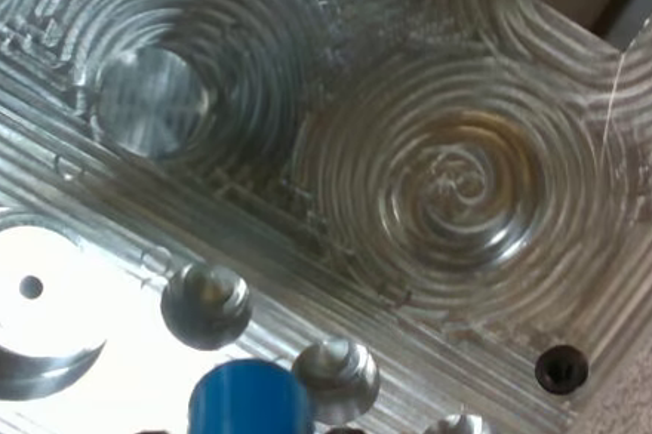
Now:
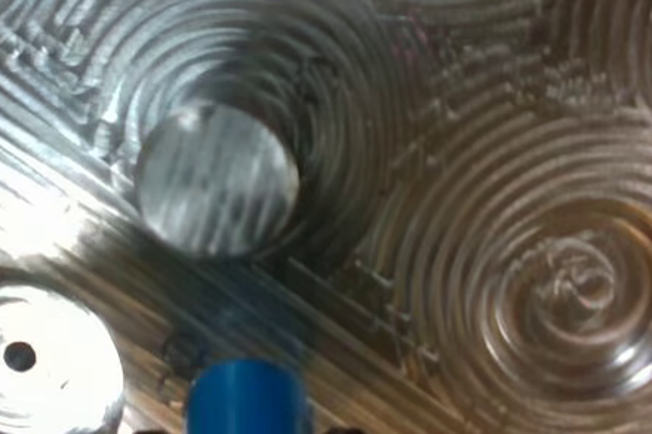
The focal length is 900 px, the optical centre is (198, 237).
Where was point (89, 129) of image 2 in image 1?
[68, 95]
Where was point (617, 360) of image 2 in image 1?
[492, 240]
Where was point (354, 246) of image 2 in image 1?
[279, 169]
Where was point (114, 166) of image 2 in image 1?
[90, 121]
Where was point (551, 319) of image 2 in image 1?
[438, 213]
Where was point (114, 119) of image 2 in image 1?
[87, 84]
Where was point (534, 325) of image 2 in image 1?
[425, 218]
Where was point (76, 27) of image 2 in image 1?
[51, 17]
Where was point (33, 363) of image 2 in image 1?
[41, 292]
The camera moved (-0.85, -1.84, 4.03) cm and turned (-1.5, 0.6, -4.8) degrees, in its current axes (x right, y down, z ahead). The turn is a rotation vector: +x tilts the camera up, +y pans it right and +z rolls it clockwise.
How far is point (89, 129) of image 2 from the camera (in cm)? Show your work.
In image 1: (68, 95)
Lens distortion: small
Corrected for the turn = (68, 95) rotated by (1.5, -0.6, 4.8) degrees = (71, 60)
Parallax in y = 60 − 129 = -69 px
Pixels from centre = 60 − 237 = -177 px
Depth = (focal length × move down − pixels from centre × move ahead) ÷ parallax = (900 × (-1.84) − (-177) × 4.03) ÷ (-69) = (-1656 − (-713.31)) ÷ (-69) = -942.69 ÷ (-69) = 13.7 cm
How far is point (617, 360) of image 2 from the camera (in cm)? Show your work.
In image 1: (492, 240)
Lens distortion: small
Corrected for the turn = (492, 240) rotated by (1.5, -0.6, 4.8) degrees = (481, 241)
Parallax in x = 481 − 617 = -136 px
Pixels from centre = 481 − 198 = 283 px
Depth = (focal length × move right − pixels from centre × move ahead) ÷ parallax = (900 × (-0.85) − 283 × 4.03) ÷ (-136) = (-765 − 1140.49) ÷ (-136) = -1905.49 ÷ (-136) = 14.0 cm
